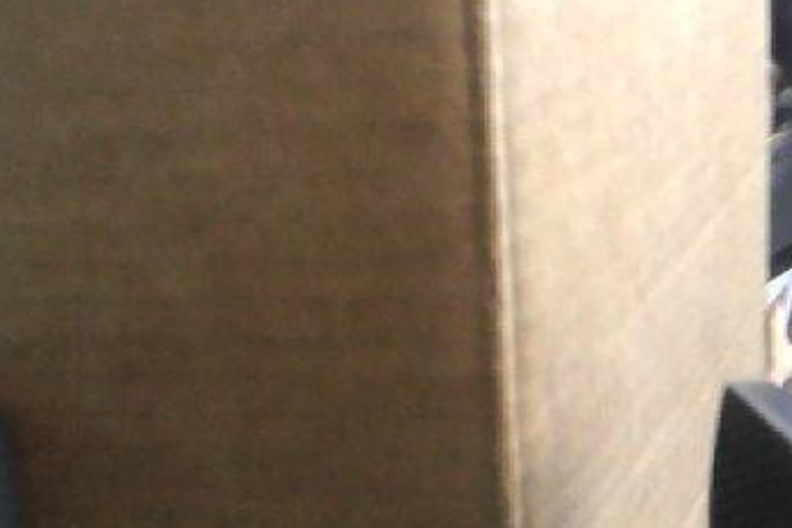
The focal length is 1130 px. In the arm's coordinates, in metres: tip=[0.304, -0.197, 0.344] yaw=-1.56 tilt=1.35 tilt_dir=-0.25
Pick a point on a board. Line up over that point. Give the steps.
Board: pixel (198, 145)
Spot straight below the gripper: (366, 477)
Gap right in the image ≈ -0.038 m
Gap up in the image ≈ 0.009 m
Image right, in the arm's axes = (cos(yaw), sin(yaw)) = (cos(-1.56), sin(-1.56)) = (0.011, -1.000)
Image up, in the arm's axes = (-sin(yaw), cos(yaw)) = (1.000, 0.011)
Move = gap right · image right + gap up · image up = -0.038 · (0.011, -1.000) + 0.009 · (1.000, 0.011) = (0.009, 0.038) m
Target = tip + move = (0.304, -0.197) + (0.009, 0.038) = (0.313, -0.159) m
Length of the move = √(0.009² + 0.038²) = 0.039 m
Lined up before the move (within 0.02 m)? 0.039 ≥ 0.02, so no
